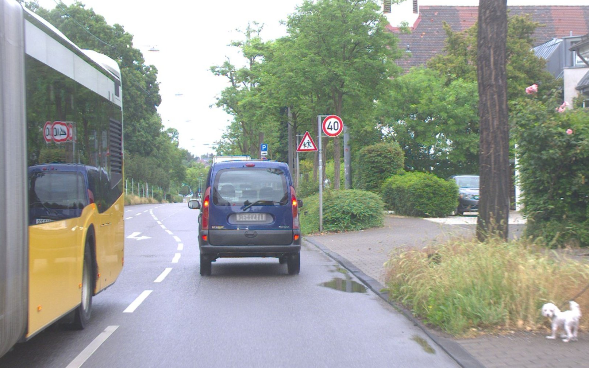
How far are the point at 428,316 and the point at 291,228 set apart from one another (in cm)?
611

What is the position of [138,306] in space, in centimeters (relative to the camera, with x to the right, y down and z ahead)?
(-188, 147, 1514)

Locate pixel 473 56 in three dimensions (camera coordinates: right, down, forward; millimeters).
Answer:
(8549, -6047, 59528)

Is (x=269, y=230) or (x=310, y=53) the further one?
(x=310, y=53)

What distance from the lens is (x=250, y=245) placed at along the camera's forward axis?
19.0m

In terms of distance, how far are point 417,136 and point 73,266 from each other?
47125 mm

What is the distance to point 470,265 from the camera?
490 inches

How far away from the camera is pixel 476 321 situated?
11.6 metres

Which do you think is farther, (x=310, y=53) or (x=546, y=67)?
(x=546, y=67)

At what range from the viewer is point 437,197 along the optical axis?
4065 centimetres

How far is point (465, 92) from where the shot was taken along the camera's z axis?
57.7 meters

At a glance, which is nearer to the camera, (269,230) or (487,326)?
(487,326)

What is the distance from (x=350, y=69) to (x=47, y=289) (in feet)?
86.0

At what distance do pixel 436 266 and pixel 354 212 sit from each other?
2075 centimetres

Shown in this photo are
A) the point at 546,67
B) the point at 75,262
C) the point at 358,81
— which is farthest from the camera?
the point at 546,67

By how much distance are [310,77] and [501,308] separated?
24500 millimetres

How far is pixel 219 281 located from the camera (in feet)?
62.6

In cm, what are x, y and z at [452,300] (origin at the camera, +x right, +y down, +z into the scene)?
(154, 113, 1221)

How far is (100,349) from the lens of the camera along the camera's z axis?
11.2m

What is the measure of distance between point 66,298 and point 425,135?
4847cm

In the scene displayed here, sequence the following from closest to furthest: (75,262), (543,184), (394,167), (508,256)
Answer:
1. (75,262)
2. (508,256)
3. (543,184)
4. (394,167)

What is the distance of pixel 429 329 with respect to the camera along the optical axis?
1260cm

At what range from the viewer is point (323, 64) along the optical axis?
36.0 meters
